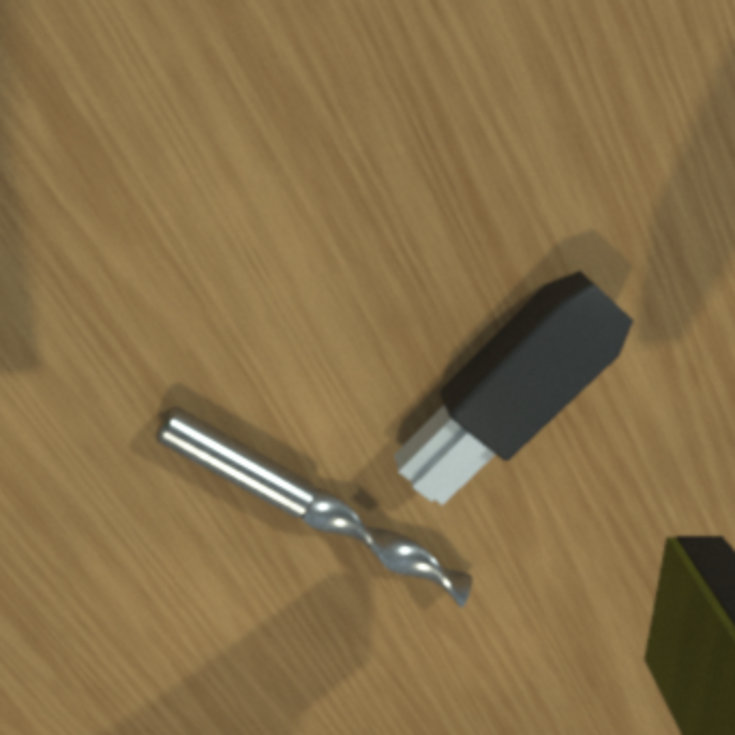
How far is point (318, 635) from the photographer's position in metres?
0.195

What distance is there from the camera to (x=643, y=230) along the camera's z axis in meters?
0.166

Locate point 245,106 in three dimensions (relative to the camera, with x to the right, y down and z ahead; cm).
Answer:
(-2.0, -4.4, 15.1)

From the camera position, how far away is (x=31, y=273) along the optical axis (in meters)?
0.158

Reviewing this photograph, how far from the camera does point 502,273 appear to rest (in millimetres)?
167

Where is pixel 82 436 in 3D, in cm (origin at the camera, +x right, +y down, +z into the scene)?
(-5.5, 1.3, 17.2)

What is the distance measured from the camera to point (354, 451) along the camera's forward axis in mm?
178

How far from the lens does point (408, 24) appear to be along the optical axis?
0.149m

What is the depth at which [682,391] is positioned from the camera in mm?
180

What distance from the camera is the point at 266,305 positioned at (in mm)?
165

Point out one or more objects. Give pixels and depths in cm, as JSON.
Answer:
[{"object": "plug", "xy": [517, 384], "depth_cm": 16.3}]
